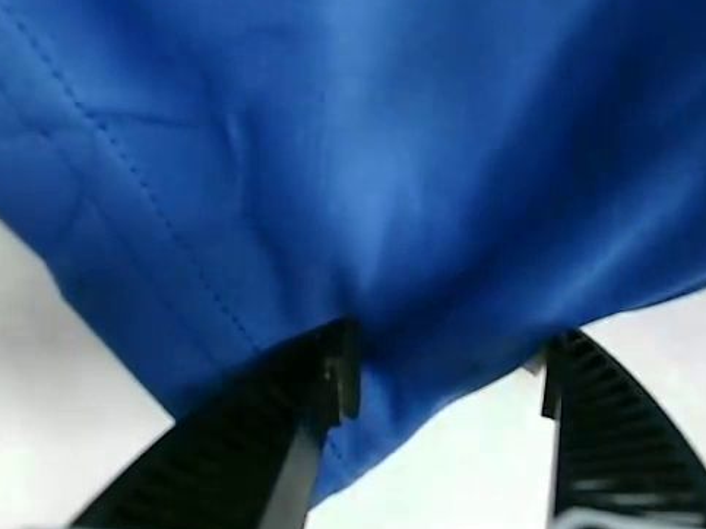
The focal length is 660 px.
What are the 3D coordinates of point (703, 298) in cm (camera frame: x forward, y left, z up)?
(11.7, -6.3, -0.6)

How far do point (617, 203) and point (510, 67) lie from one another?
0.030m

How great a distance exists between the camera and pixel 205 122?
11.1cm

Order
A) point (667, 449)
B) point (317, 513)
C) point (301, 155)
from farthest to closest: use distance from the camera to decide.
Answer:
1. point (317, 513)
2. point (301, 155)
3. point (667, 449)

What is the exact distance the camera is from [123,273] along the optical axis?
117mm

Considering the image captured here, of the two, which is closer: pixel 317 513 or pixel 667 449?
pixel 667 449

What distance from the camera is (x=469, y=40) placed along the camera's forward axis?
109mm

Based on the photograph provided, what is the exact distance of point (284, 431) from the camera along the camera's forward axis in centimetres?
9.9

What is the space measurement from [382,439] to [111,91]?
0.079 meters

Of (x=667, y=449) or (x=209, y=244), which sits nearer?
(x=667, y=449)

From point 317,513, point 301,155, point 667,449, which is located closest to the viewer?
point 667,449

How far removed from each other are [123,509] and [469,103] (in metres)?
0.081

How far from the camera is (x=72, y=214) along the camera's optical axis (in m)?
0.112

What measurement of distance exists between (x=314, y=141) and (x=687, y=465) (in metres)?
0.074

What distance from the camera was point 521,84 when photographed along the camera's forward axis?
4.43 inches

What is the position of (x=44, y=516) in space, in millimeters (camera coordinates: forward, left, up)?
(144, 64, -53)

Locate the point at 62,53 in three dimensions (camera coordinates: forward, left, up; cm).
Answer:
(10.4, 4.5, 3.3)

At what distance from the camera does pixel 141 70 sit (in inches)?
4.23

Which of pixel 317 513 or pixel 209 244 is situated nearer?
pixel 209 244

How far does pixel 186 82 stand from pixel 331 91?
2.4 centimetres

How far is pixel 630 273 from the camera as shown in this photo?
115mm

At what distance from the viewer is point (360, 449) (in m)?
0.132
